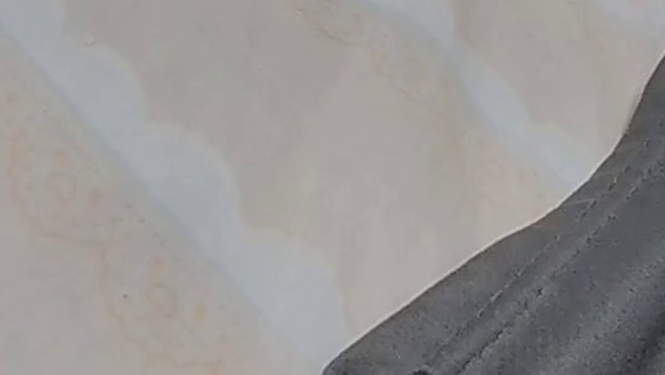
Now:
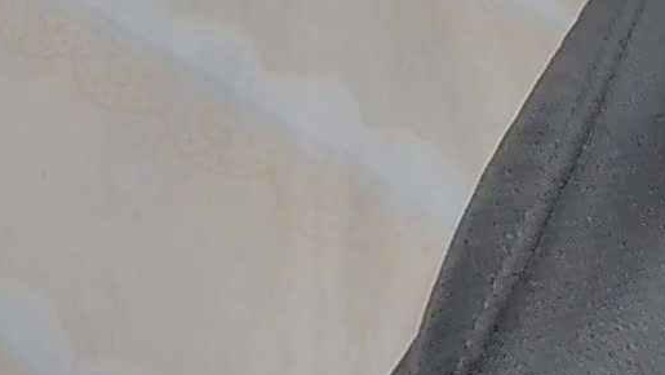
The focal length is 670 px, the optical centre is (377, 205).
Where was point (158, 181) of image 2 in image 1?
[75, 343]
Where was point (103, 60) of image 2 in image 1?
[49, 158]
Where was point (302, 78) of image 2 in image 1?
[285, 240]
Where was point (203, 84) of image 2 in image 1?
[161, 223]
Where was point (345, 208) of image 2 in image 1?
out of view
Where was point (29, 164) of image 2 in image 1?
out of view
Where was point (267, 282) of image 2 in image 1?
out of view
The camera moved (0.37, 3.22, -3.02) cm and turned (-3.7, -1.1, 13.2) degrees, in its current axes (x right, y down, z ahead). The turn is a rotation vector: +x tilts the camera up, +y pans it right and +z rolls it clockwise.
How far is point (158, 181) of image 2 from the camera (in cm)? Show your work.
In image 1: (75, 343)
Lens distortion: too large to triangulate
Estimated depth ≈ 13.9 cm
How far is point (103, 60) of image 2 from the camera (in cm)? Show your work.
In image 1: (49, 158)
Lens distortion: too large to triangulate
Estimated depth ≈ 15.1 cm
